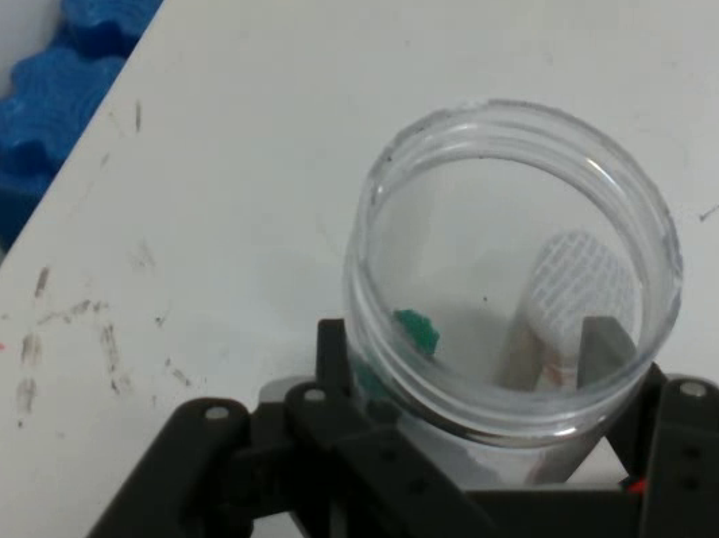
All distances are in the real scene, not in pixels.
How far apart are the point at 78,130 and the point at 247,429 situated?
57.7 centimetres

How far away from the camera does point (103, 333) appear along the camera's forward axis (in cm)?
51.3

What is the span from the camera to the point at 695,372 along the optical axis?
1.647 feet

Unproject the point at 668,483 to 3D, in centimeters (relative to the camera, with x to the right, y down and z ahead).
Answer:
(4.3, 3.0, 11.5)

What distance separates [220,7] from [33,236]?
0.836ft

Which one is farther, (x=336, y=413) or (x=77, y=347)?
(x=77, y=347)

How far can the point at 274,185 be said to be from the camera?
57.8cm

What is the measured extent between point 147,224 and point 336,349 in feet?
1.354

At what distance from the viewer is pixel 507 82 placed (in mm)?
633

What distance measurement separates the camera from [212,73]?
637 millimetres

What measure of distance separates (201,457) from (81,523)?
0.365 metres

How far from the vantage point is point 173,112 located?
0.615 metres

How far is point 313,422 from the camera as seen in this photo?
136 mm

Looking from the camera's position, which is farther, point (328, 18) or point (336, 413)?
point (328, 18)

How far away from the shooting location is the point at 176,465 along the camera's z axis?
12.4cm

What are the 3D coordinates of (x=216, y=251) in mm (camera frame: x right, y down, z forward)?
(-97, -12, 548)

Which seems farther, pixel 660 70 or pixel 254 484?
pixel 660 70
